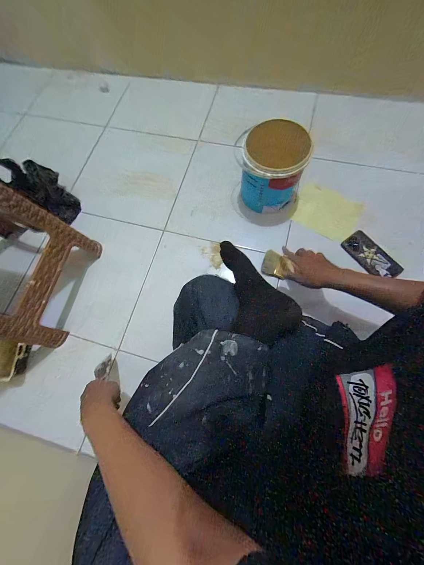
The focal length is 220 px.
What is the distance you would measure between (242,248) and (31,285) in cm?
57.5

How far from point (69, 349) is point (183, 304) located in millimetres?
395

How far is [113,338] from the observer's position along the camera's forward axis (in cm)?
65.1

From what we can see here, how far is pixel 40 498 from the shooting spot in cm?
47.8

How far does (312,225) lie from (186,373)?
0.608m

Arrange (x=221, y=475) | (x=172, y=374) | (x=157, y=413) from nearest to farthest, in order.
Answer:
(x=221, y=475), (x=157, y=413), (x=172, y=374)

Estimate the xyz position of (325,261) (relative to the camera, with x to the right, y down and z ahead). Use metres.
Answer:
(0.290, -0.053, 0.557)

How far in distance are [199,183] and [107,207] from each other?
1.110 ft

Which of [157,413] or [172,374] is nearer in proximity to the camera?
[157,413]

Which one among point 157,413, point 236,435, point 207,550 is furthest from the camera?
point 157,413

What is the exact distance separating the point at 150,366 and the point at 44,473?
0.330 meters

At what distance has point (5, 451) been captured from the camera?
0.525 meters

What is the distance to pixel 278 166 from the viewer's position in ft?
2.328

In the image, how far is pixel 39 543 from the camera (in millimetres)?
411

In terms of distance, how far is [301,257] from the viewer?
0.583 metres

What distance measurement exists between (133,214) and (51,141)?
30.41 inches

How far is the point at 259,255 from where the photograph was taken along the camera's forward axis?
0.682m

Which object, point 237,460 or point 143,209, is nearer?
point 237,460

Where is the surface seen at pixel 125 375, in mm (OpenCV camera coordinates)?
(-238, 256, 600)

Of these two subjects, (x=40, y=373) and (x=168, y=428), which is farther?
(x=40, y=373)

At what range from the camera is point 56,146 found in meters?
1.105

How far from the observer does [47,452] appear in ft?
1.832

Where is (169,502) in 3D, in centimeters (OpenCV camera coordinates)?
(-4.8, 24.9, 24.7)
